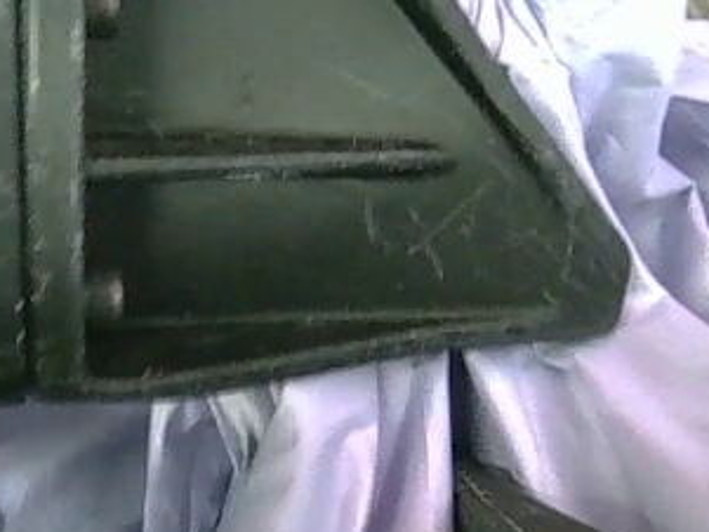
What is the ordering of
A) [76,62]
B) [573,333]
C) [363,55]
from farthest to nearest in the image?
1. [573,333]
2. [363,55]
3. [76,62]

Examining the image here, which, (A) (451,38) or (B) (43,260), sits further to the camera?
(A) (451,38)

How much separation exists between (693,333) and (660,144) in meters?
0.04

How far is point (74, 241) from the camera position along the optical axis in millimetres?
84

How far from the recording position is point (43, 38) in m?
0.08

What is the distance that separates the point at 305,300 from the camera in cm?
11.0

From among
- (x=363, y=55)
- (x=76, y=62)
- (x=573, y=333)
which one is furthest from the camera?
(x=573, y=333)

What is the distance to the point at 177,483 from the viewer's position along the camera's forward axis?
0.14m

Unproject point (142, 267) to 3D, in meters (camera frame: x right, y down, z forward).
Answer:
(-0.024, 0.000, 0.101)

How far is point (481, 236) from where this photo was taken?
11.7 centimetres

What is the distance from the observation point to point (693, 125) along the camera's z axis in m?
0.16

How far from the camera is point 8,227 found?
8.1 centimetres

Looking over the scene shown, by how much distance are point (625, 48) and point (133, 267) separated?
83mm

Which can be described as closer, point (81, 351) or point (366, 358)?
point (81, 351)

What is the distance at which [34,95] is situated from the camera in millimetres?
79

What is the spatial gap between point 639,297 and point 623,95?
1.30 inches

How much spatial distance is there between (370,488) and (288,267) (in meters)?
0.03

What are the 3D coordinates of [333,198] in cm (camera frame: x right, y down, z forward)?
(-0.3, -0.8, 10.8)

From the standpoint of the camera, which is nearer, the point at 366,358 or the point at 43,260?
the point at 43,260

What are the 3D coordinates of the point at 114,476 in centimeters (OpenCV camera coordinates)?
(-4.0, 3.5, 14.7)

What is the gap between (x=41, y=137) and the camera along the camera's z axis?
80 mm

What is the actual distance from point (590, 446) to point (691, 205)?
0.05 metres

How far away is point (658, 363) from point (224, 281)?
61mm
